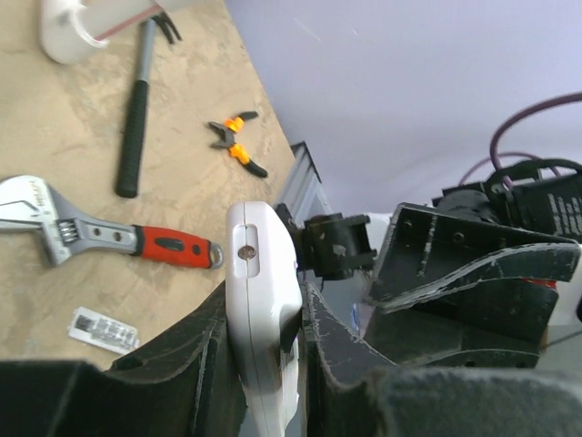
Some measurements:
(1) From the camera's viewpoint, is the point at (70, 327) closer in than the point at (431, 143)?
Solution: Yep
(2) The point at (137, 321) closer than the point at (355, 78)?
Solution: Yep
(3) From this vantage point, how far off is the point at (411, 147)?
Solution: Approximately 0.757 metres
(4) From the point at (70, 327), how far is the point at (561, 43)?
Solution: Approximately 0.755 metres
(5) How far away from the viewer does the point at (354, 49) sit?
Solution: Approximately 0.669 metres
